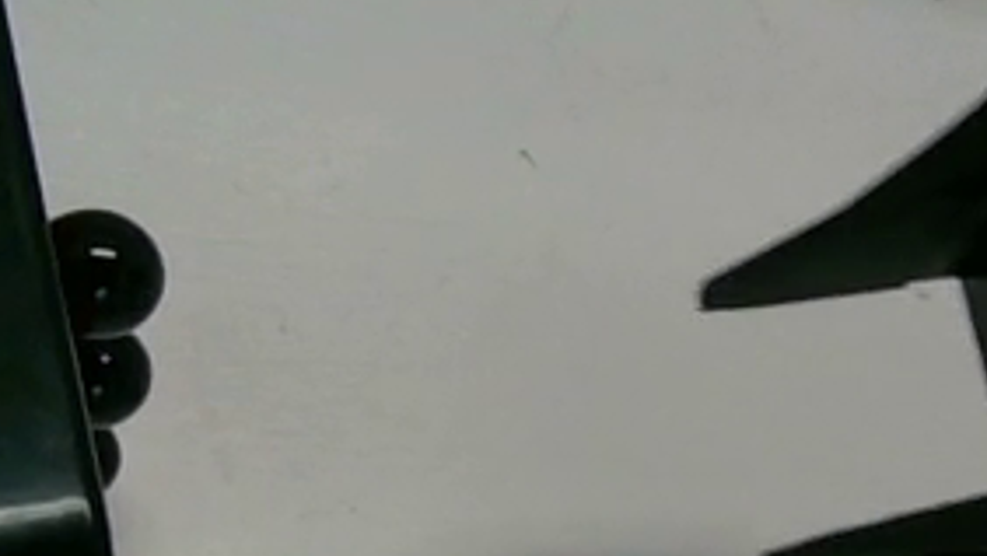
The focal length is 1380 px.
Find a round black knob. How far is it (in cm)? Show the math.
Location: (106, 257)
Edges: (99, 210), (124, 334)
Size in pixels = √((124 − 99)² + (334 − 210)²) = 126 px
True size ≈ 2.9 cm
Distance = focal length × true size / size in pixels = 1380 × 2.9 / 126 = 31.8 cm
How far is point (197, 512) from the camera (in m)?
0.465
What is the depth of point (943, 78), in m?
0.743
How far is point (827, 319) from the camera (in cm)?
63.3
